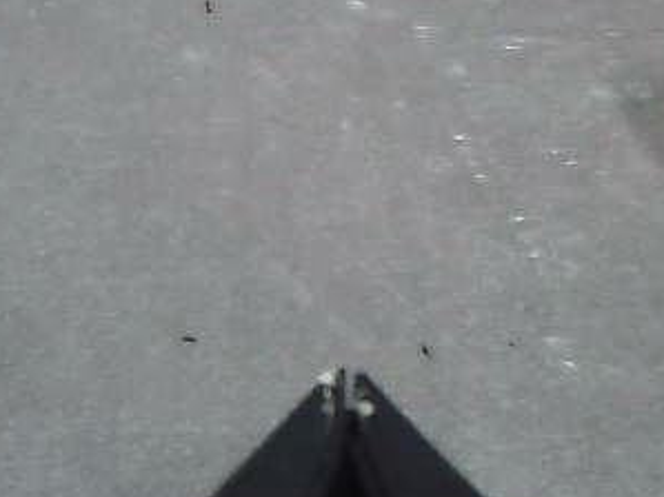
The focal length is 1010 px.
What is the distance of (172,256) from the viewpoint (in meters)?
0.342

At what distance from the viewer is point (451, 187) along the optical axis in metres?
0.391

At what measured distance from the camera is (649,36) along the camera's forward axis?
1.702 feet

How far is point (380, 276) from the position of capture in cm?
34.2

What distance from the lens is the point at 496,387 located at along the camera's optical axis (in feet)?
0.997

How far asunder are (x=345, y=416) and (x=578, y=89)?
14.81 inches

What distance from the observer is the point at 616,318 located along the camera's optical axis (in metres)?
0.334

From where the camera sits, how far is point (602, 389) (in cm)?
30.6

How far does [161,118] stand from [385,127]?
9.3cm

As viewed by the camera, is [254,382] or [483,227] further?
[483,227]

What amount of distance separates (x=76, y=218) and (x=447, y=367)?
5.54 inches

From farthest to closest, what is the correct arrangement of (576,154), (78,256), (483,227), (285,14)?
1. (285,14)
2. (576,154)
3. (483,227)
4. (78,256)

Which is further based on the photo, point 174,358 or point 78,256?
point 78,256

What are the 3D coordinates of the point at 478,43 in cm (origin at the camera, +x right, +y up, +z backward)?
(7.3, 10.3, -49.7)

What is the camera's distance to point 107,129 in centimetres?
40.4

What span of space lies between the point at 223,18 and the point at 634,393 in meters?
0.285

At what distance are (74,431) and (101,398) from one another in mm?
14

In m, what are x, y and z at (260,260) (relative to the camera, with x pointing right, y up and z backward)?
(-0.024, -0.004, -0.344)

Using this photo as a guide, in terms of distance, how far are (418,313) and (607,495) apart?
0.084m

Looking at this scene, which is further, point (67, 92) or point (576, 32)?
point (576, 32)

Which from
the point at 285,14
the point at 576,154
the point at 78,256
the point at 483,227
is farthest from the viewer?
the point at 285,14

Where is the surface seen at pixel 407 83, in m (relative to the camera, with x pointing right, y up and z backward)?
(0.034, 0.076, -0.457)

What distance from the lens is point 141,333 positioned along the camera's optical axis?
311mm
